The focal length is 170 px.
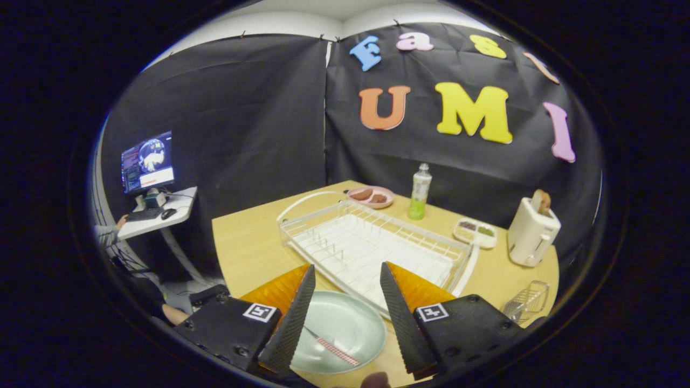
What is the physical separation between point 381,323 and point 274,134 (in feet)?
3.33

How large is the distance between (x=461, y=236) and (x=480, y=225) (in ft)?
0.45

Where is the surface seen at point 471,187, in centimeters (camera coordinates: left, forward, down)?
(-52.0, 61.0, -5.2)

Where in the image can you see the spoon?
(334, 348)

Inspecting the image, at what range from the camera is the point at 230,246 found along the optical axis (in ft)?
1.27

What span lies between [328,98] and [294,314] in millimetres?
1181

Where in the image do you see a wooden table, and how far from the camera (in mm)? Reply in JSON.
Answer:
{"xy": [253, 248], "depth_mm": 394}

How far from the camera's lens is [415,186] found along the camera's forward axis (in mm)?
541

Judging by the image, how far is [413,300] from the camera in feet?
0.27

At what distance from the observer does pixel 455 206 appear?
679 mm

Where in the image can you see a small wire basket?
[527, 303]

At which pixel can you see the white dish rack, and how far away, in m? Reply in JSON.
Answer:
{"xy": [372, 245], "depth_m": 0.419}

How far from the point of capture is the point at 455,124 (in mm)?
580

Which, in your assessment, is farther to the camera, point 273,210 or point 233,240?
point 273,210

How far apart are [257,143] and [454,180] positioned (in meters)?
1.00

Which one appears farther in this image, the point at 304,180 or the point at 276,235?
the point at 304,180

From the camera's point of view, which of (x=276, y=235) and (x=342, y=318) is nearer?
(x=342, y=318)

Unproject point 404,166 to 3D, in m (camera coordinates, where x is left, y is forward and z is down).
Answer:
(-0.267, 0.817, -0.179)

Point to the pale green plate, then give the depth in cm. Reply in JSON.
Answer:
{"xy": [350, 323], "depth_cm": 20.2}

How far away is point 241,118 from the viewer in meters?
0.69

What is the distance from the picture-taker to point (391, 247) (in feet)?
1.35

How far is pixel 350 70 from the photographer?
0.79 metres
